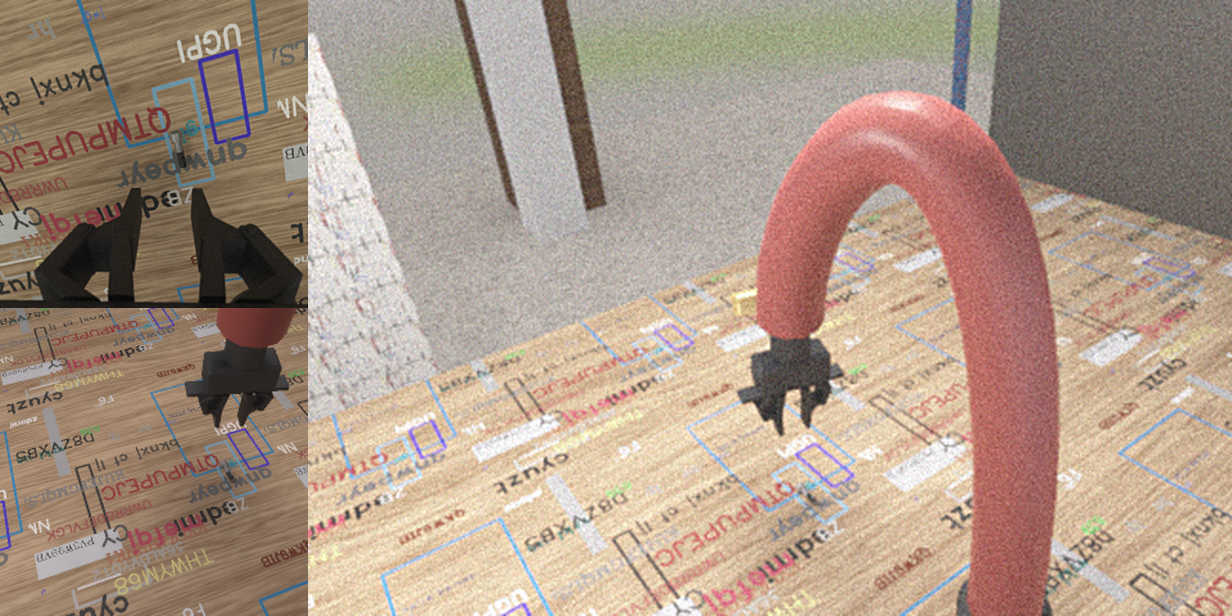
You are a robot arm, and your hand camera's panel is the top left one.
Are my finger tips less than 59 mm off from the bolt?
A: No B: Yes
A
